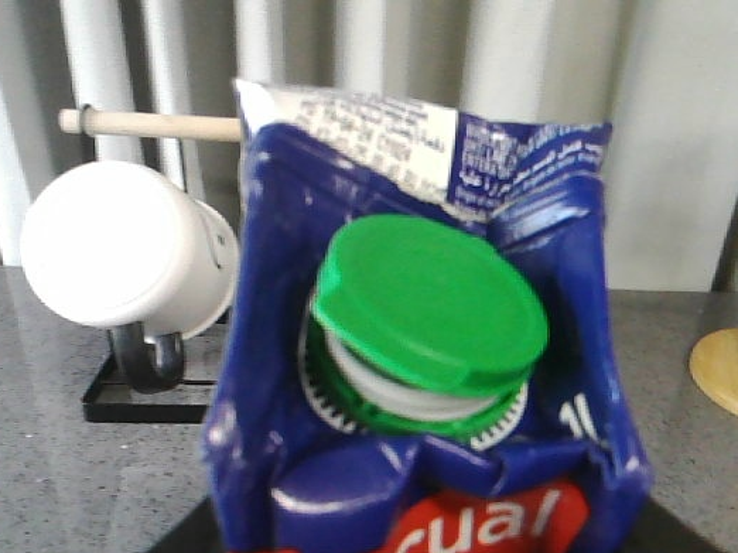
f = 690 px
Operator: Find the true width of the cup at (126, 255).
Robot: 4.4 in
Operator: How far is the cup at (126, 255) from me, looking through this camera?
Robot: 13.6 in
